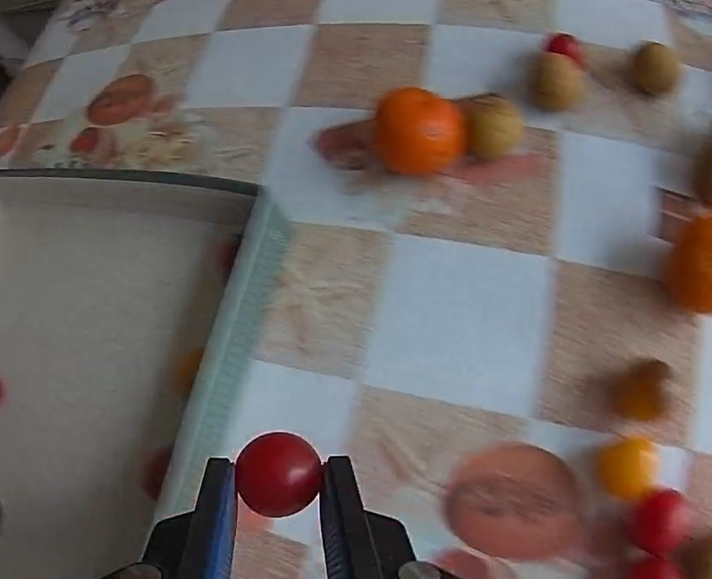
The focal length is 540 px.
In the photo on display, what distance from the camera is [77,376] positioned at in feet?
0.723

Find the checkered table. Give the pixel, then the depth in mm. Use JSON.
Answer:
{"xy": [461, 287], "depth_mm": 204}

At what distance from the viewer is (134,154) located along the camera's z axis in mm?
268

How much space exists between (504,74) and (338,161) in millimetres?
93

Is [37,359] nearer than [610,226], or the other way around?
[610,226]

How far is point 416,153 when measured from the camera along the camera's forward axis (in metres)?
0.203

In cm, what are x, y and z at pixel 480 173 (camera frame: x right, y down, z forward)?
(5.4, -5.0, 22.1)

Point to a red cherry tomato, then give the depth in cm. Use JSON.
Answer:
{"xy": [278, 473], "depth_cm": 11.1}

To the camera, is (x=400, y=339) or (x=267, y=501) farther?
(x=400, y=339)

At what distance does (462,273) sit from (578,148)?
81 millimetres

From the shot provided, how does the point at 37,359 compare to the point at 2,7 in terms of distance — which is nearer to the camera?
the point at 37,359

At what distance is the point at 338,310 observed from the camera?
0.692ft

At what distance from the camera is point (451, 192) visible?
0.220 meters

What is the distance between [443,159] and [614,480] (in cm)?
13.4

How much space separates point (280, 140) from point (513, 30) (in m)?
0.135

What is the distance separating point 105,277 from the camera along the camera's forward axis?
238 millimetres

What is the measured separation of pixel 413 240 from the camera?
21.6cm

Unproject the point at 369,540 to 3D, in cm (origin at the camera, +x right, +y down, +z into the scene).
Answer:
(0.3, 4.2, 8.3)

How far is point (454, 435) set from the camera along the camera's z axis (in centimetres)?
18.4
